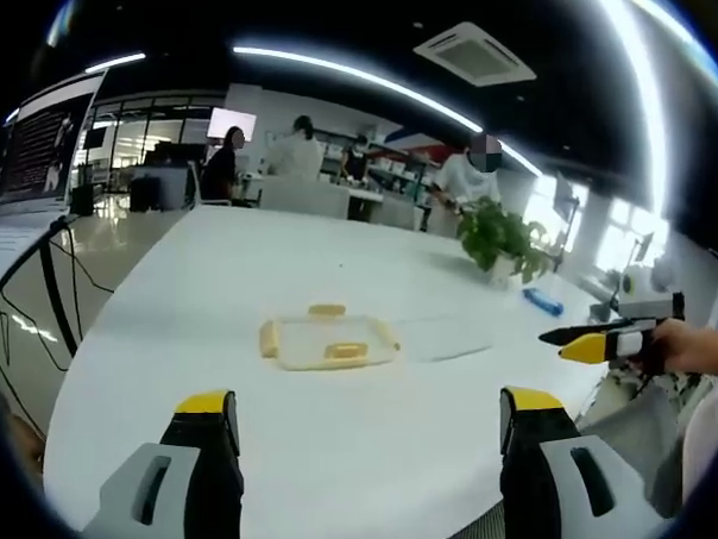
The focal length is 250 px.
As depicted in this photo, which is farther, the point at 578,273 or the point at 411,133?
the point at 411,133

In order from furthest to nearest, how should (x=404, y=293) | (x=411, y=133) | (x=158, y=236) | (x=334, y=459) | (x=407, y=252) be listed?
(x=411, y=133) > (x=158, y=236) > (x=407, y=252) > (x=404, y=293) > (x=334, y=459)

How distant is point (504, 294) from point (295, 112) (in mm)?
4689

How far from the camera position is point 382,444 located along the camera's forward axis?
0.215m

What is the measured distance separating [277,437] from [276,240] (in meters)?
0.604

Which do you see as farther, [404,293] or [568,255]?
[568,255]

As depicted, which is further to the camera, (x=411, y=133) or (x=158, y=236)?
(x=411, y=133)

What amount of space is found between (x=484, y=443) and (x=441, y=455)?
0.065m

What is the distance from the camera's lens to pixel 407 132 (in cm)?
488.2

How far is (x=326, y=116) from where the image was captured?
13.730 feet

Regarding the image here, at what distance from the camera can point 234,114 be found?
2.083m

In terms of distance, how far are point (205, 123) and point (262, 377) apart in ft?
16.586

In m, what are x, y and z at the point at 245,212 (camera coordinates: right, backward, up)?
(-0.489, -0.990, 0.246)

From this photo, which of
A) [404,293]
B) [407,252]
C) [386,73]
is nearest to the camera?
[404,293]

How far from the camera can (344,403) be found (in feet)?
0.852

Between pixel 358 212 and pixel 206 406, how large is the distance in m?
3.972

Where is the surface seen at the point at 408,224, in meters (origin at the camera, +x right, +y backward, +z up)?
(0.535, -2.688, 0.494)

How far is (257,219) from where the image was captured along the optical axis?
35.90 inches

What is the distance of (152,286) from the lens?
351 mm

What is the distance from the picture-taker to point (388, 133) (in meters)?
4.772

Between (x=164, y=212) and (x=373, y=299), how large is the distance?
3790 millimetres

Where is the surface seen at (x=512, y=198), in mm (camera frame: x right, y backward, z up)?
(3438, -4747, 1629)

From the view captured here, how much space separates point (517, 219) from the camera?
75.7 centimetres
